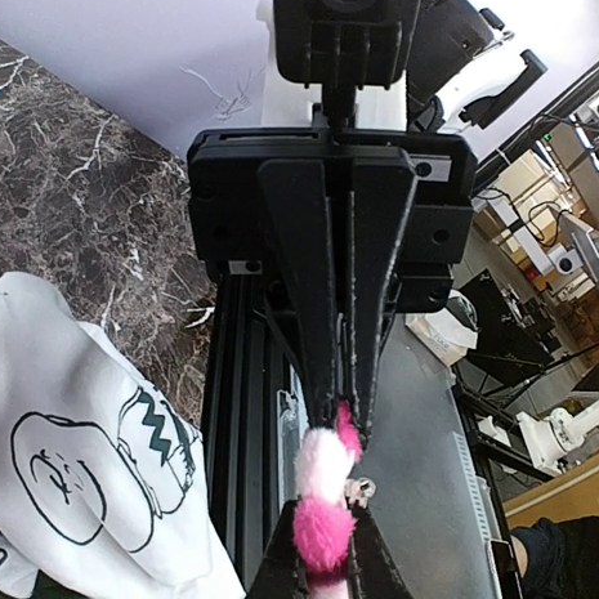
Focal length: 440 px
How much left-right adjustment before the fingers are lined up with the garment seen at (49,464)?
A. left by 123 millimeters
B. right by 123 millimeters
A. left by 123 millimeters
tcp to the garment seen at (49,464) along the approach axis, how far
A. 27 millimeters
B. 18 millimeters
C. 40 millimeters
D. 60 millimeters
D. 60 millimeters
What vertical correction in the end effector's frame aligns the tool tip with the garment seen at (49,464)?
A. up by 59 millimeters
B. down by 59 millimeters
B. down by 59 millimeters
